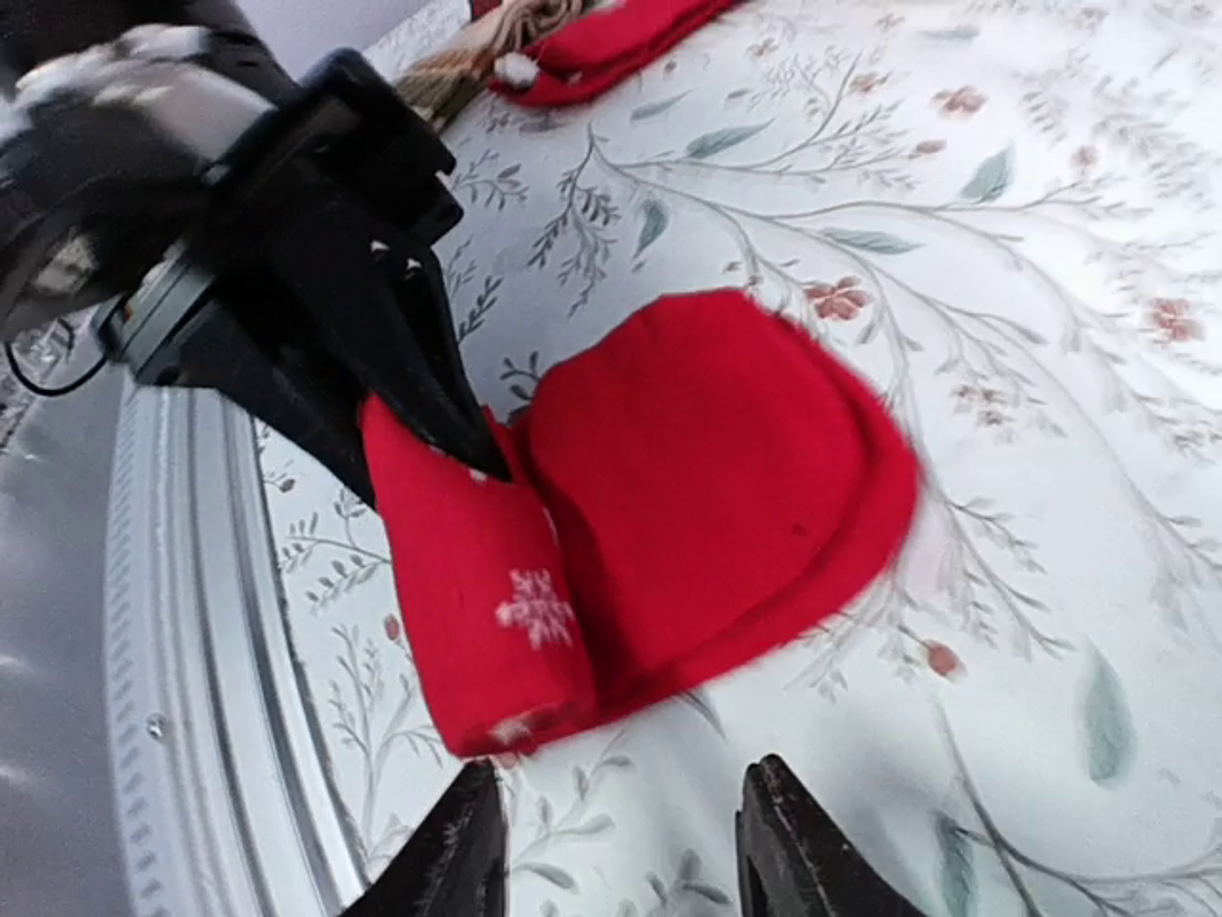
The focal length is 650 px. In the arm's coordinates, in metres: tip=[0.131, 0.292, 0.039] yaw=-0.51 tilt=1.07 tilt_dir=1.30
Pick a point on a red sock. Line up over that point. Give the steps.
Red sock: pixel (600, 48)
Where the gripper would land: (684, 794)
Error right in the picture ≈ -0.004 m
Error up in the picture ≈ 0.289 m
Picture right, in the arm's axes = (cos(yaw), sin(yaw)) = (cos(-0.51), sin(-0.51)) = (0.873, -0.488)
Picture up, in the arm's axes = (-sin(yaw), cos(yaw)) = (0.488, 0.873)
Move = error right × picture right + error up × picture up = -0.004 × (0.873, -0.488) + 0.289 × (0.488, 0.873) = (0.138, 0.254) m
New position = tip + move = (0.131, 0.292) + (0.138, 0.254) = (0.269, 0.546) m
Distance to move = √(0.138² + 0.254²) = 0.289 m
Already lined up (within 0.02 m)? 0.289 ≥ 0.02, so no
